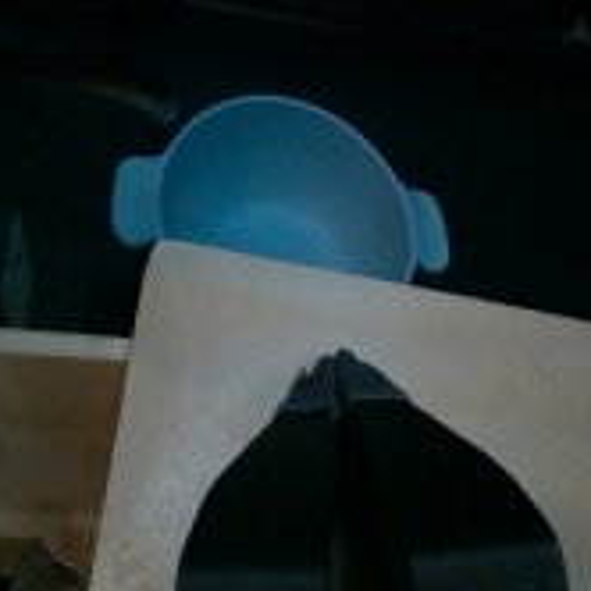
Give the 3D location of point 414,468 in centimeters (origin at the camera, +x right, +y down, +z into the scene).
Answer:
(2.0, 2.1, 9.1)

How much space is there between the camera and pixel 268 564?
0.072 metres

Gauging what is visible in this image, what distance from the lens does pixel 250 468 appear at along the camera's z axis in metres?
0.094

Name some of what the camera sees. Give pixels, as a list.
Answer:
- blue-grey bowl [275,186]
- pale wooden box [528,489]

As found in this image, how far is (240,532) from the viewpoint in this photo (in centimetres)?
7.7

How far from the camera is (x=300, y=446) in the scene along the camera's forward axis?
10.1 centimetres

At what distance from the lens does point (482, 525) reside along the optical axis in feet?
0.247

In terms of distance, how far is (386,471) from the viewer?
0.091m

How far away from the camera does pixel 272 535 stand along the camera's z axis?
0.250 ft

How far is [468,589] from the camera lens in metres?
0.069
